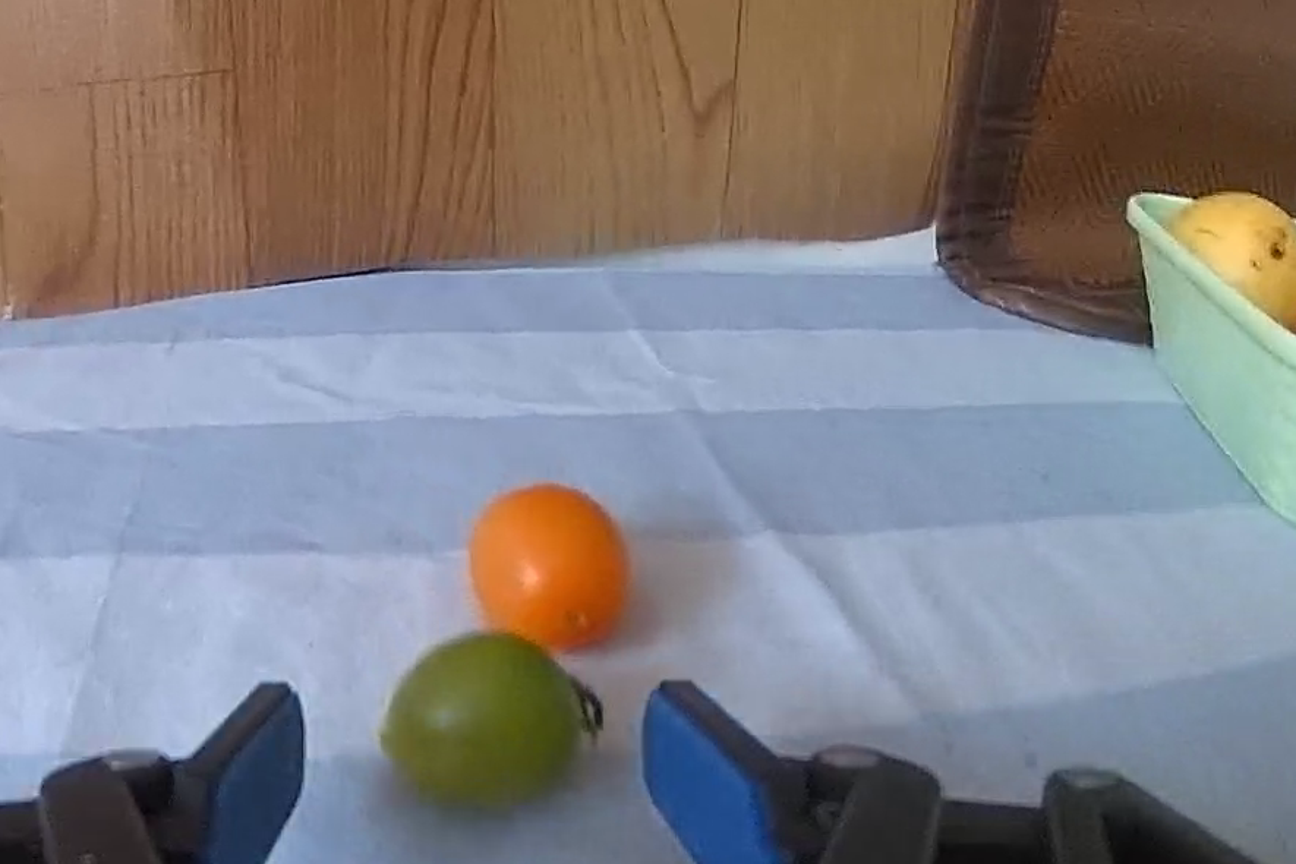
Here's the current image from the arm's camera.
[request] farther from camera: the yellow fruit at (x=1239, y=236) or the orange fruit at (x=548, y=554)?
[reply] The yellow fruit.
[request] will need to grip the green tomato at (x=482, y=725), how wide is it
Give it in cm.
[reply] 3.0 cm.
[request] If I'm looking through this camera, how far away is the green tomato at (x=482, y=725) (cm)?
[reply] 16.4 cm.
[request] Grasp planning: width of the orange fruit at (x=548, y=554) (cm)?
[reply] 3.0 cm.
